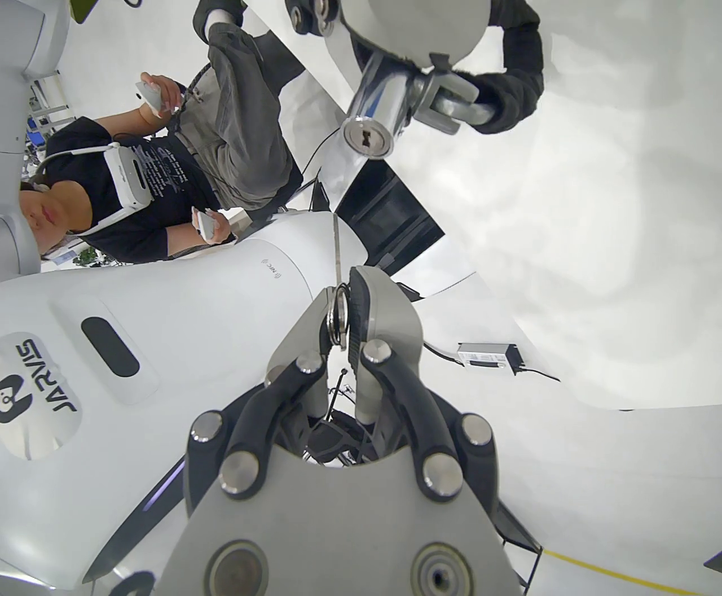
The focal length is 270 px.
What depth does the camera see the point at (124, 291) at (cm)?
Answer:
28
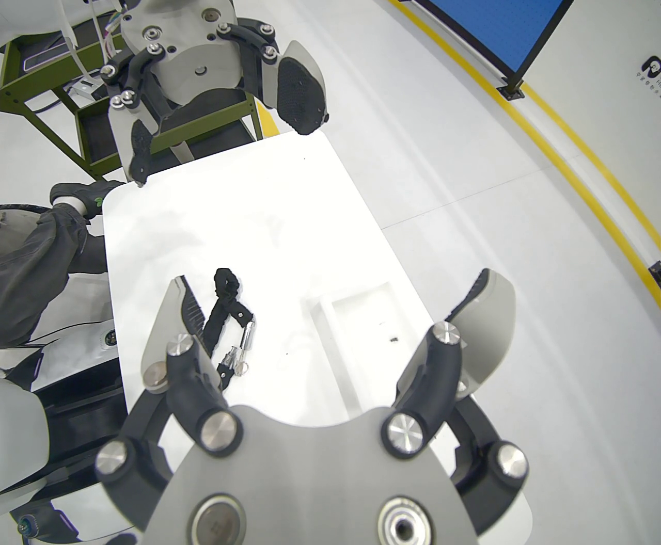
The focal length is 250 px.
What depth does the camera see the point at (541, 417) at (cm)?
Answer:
94
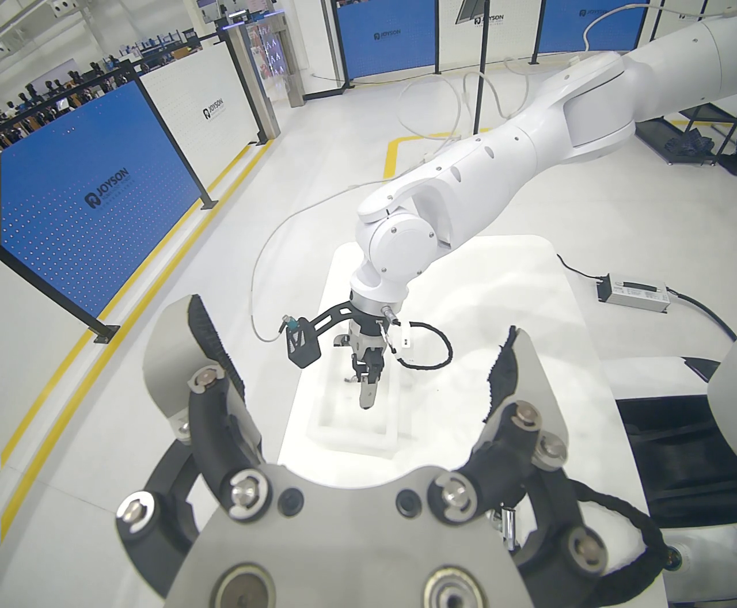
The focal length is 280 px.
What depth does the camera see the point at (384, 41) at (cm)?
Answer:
393
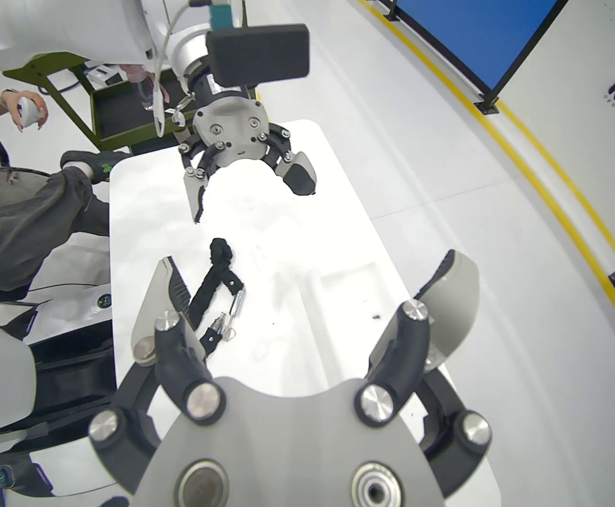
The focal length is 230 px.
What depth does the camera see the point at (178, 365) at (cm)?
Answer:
7
